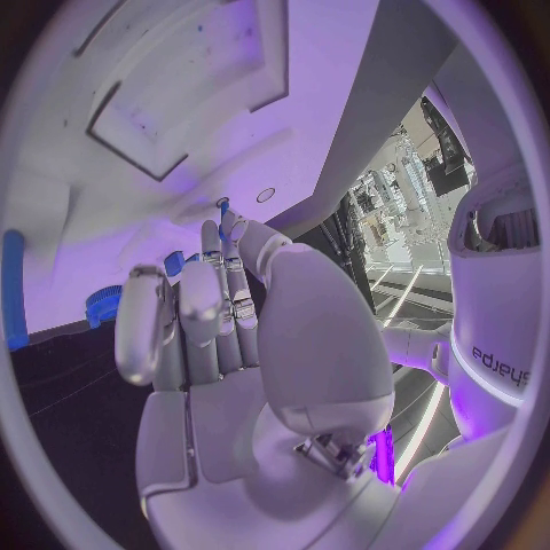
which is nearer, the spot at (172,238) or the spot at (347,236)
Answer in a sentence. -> Out of the spot at (172,238) and the spot at (347,236), closest to the camera is the spot at (172,238).
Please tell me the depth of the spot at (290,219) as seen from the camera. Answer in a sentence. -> In camera coordinates, the spot at (290,219) has a depth of 32.8 centimeters.
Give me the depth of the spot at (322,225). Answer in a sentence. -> The distance from the camera to the spot at (322,225) comes out to 66.4 centimeters.
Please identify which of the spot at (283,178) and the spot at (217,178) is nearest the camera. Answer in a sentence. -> From the camera's viewpoint, the closer of the spot at (283,178) and the spot at (217,178) is the spot at (217,178).
